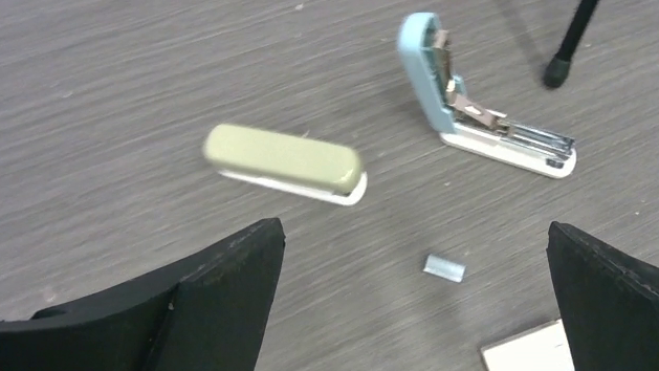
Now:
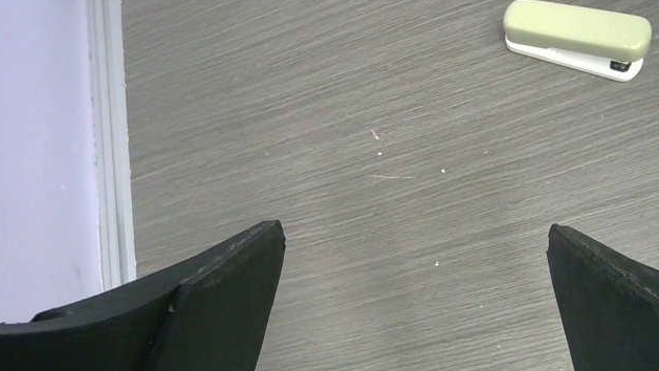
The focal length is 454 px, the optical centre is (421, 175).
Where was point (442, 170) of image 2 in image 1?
hidden
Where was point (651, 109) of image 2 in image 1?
[379, 234]
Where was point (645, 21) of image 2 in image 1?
[353, 151]
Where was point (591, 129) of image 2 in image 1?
[318, 262]
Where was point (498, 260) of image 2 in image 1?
out of view
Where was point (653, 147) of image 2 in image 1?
[383, 276]
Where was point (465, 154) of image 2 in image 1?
hidden
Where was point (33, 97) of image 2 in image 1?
out of view
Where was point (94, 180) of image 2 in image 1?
out of view
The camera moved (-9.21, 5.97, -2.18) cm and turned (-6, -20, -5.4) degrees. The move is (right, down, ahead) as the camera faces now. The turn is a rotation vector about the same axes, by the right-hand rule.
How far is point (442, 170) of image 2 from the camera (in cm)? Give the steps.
Same point in image 1: hidden, so can't triangulate
Depth by eye ~ 36.3 cm
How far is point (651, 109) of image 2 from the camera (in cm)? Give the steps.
Same point in image 1: (379, 234)
Lens distortion: small
With the camera's turn undone = (379, 234) rotated by (6, 20, 5.4) degrees = (537, 190)
Disparity in x = 537 - 651 = -114 px
Pixels from centre = 537 - 421 = 116 px
Depth = (focal length * move right - pixels from centre * move ahead) / disparity = (454 * (-9.21) - 116 * (-2.18)) / (-114) = (-4181.34 - (-252.88)) / (-114) = -3928.46 / (-114) = 34.5 cm
